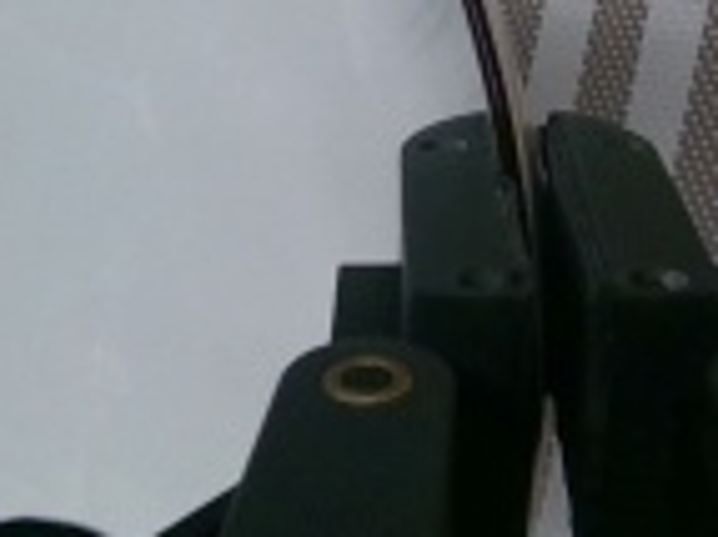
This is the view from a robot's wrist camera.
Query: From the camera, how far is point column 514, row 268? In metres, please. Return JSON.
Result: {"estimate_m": 0.078}
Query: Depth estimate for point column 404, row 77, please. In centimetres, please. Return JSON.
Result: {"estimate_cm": 12.2}
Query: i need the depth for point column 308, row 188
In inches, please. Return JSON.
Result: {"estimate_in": 5.5}
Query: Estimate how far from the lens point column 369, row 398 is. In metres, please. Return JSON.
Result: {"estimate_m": 0.068}
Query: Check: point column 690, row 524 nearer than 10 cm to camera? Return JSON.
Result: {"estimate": true}
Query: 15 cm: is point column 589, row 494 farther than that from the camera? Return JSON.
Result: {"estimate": false}
